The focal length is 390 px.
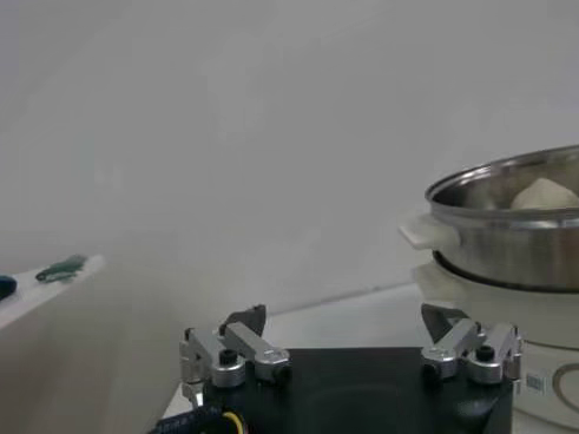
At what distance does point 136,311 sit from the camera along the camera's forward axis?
76.6 cm

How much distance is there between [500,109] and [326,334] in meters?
0.500

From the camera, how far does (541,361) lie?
32.3 centimetres

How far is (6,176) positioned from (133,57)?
0.994ft

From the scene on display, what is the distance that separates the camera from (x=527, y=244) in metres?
0.299

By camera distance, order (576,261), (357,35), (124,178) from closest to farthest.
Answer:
(576,261), (357,35), (124,178)

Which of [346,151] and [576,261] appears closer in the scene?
[576,261]

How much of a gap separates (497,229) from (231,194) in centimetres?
48.3

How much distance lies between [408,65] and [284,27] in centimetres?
21.9

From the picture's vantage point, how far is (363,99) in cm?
66.6

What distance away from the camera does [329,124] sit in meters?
0.677

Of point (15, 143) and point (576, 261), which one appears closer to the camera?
point (576, 261)

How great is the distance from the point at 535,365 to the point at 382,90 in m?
0.490

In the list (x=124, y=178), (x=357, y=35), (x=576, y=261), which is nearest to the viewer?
(x=576, y=261)

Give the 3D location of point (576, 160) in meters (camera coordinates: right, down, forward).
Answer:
(0.381, -0.075, 0.480)

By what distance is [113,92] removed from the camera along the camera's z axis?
67.1 centimetres

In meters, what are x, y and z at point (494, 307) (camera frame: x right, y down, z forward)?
(0.193, 0.085, 0.347)

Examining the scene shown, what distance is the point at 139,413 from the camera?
82.4 centimetres

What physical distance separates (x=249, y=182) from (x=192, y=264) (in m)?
0.190

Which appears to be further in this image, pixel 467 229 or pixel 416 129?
pixel 416 129

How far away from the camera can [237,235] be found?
0.725 m

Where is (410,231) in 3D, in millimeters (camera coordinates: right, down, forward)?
(129, 16, 401)

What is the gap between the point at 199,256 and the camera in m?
0.737
